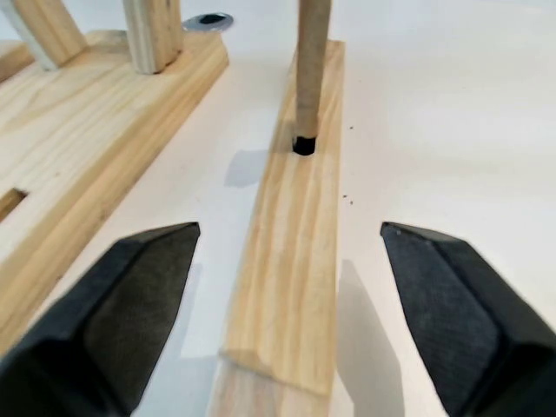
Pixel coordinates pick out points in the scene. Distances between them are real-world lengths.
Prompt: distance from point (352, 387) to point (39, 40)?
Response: Roughly 27 centimeters in a straight line.

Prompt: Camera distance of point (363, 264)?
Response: About 12 centimeters.

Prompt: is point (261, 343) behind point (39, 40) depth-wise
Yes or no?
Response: no

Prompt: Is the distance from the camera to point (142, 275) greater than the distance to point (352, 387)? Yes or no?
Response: no

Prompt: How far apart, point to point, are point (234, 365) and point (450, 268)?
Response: Around 7 centimeters, point to point.

